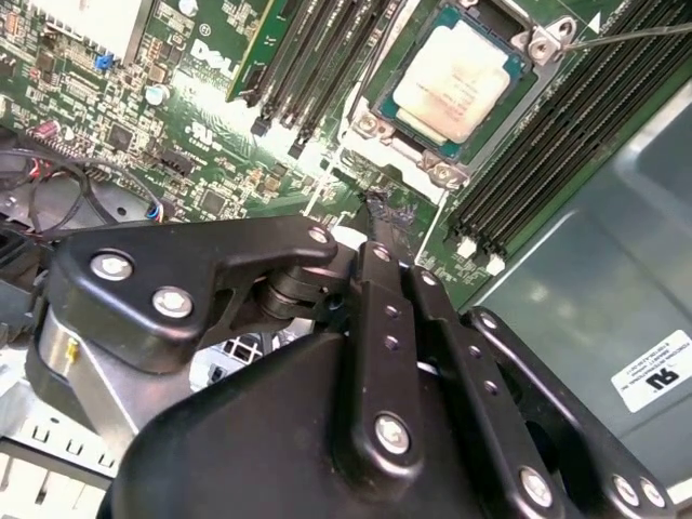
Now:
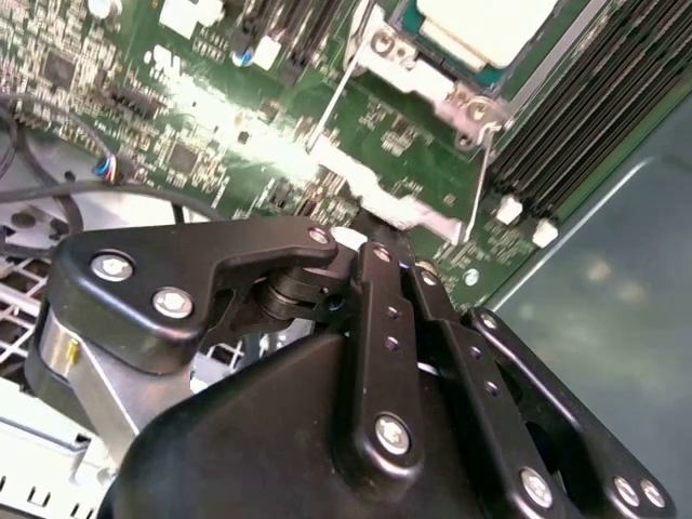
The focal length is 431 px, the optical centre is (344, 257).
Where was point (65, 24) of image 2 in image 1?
[126, 105]
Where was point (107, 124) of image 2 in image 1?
[155, 177]
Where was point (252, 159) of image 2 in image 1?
[267, 203]
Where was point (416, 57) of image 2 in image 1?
[393, 134]
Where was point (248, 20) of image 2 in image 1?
[265, 105]
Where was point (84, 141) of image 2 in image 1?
[136, 188]
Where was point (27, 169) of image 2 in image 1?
[93, 211]
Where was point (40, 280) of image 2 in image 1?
hidden
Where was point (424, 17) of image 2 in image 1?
[399, 107]
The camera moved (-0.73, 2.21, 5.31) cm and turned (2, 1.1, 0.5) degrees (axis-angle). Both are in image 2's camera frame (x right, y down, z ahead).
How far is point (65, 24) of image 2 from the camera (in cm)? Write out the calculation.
Match in image 1: (126, 105)
Lens distortion: small
Corrected for the turn = (126, 105) rotated by (-2, -1.1, -0.5) degrees = (117, 122)
Disparity in y = 122 − 24 = 98 px
Pixels from centre = 122 − 257 = -135 px
Depth = (focal length × move down − pixels from centre × move ahead) / disparity = (431 × 2.21 − (-135) × 5.31) / 98 = (952.51 − (-716.85)) / 98 = 1669.36 / 98 = 17.0 cm
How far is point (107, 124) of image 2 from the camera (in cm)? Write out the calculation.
Match in image 1: (155, 177)
Lens distortion: small
Corrected for the turn = (155, 177) rotated by (-2, -1.1, -0.5) degrees = (146, 194)
Disparity in y = 194 − 124 = 70 px
Pixels from centre = 194 − 257 = -63 px
Depth = (focal length × move down − pixels from centre × move ahead) / disparity = (431 × 2.21 − (-63) × 5.31) / 70 = (952.51 − (-334.53)) / 70 = 1287.04 / 70 = 18.4 cm
